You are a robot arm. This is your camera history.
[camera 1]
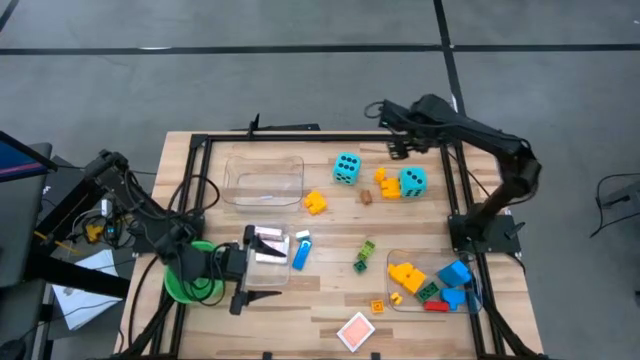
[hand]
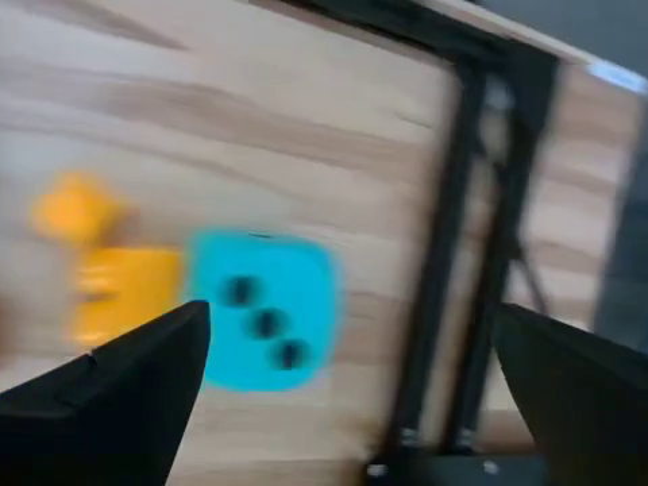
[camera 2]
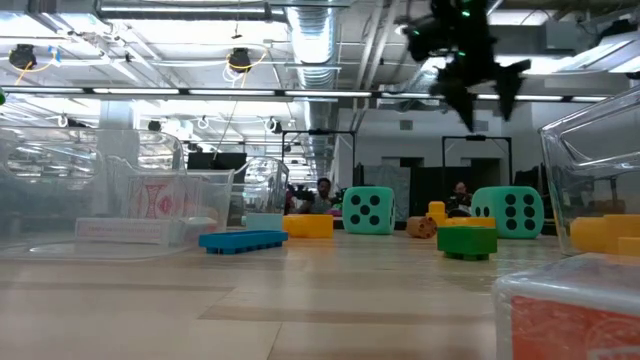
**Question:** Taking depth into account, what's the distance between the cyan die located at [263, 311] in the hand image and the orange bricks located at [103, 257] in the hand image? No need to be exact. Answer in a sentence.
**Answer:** The actual distance between the cyan die located at [263, 311] in the hand image and the orange bricks located at [103, 257] in the hand image is close to 99 millimetres.

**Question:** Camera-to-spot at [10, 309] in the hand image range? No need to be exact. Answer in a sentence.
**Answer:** The camera sees the spot at [10, 309] in the hand image at a depth of 252 millimetres.

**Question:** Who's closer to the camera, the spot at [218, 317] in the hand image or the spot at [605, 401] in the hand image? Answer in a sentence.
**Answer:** Between the spot at [218, 317] in the hand image and the spot at [605, 401] in the hand image, the one more in the foreground is the spot at [605, 401] in the hand image.

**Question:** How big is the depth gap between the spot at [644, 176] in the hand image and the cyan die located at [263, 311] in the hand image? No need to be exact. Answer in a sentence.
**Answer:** Depth-wise, the spot at [644, 176] in the hand image exceeds the cyan die located at [263, 311] in the hand image by 1188 millimetres.

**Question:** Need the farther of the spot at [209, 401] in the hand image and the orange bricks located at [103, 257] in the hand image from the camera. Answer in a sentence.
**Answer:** As for the spot at [209, 401] in the hand image and the orange bricks located at [103, 257] in the hand image, the farther away is the spot at [209, 401] in the hand image.

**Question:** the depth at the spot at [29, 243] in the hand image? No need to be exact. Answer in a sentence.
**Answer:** The range from the camera to the spot at [29, 243] in the hand image is 251 millimetres.

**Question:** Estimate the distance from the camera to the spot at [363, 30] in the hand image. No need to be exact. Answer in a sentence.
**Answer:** The spot at [363, 30] in the hand image is at a depth of 305 millimetres.

